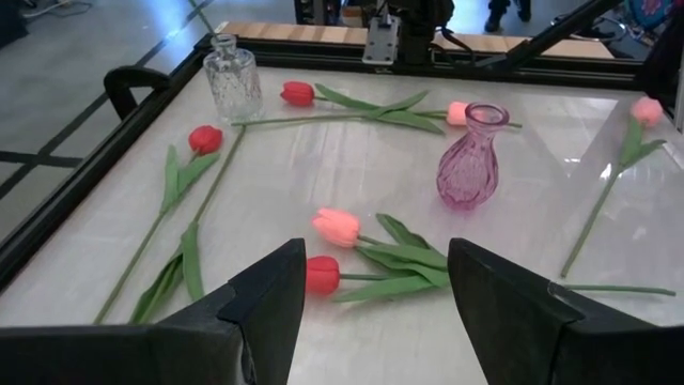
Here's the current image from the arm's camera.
Query: Suppose someone mistakenly exchanged the positions of the leaf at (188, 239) and the pink vase. Would the leaf end up on the left or right of the pink vase from this camera's view?
Result: right
Query: A point one quarter of the way from the pink vase toward the leaf lies on which side of the pink vase, right or left?
Result: left
Query: Turn the image a quarter turn anticlockwise: which of the leaf or the pink vase is then nearer the left-hand edge?
Result: the pink vase
Query: With pixel rows counted downward from the top edge, which has the larger row number, the pink vase or the leaf?
Result: the leaf
